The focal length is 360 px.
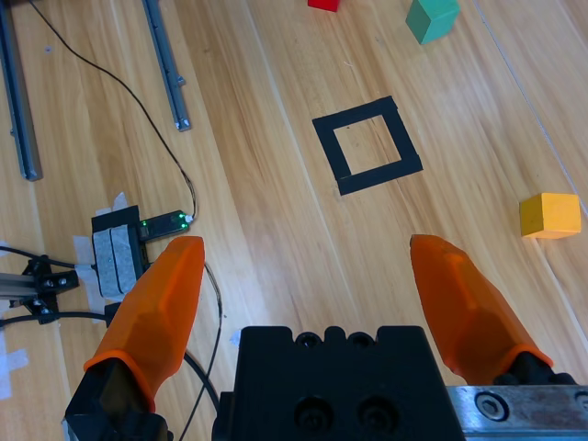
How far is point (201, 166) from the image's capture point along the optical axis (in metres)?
0.43

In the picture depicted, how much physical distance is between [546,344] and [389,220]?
0.21 meters

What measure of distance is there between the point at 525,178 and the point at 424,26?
21.9 cm

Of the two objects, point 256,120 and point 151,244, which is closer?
point 151,244

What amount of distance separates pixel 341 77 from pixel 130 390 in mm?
439

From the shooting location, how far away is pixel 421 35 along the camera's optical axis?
17.49 inches

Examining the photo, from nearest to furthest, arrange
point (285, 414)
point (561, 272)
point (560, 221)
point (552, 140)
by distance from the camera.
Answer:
1. point (285, 414)
2. point (560, 221)
3. point (561, 272)
4. point (552, 140)

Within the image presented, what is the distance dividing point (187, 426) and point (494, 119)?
489 mm

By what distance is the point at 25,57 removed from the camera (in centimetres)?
46.5

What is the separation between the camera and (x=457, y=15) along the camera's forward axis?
0.46m

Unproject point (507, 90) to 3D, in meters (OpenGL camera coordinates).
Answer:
(0.263, 0.169, -0.438)

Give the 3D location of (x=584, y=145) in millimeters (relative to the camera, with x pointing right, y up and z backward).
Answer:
(343, 97, -420)

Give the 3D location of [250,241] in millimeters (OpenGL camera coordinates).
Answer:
(-49, -15, -406)

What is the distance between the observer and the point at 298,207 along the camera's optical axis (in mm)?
414

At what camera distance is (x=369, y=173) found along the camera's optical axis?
42.0 cm

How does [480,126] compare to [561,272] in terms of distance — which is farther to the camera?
[480,126]

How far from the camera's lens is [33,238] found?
413 millimetres

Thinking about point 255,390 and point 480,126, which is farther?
point 480,126

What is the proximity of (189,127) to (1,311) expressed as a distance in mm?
296

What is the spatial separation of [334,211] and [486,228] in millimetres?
171

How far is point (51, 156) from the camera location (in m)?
0.43

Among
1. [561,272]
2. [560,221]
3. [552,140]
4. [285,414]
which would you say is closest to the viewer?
[285,414]

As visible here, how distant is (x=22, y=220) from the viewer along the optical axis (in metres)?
0.42
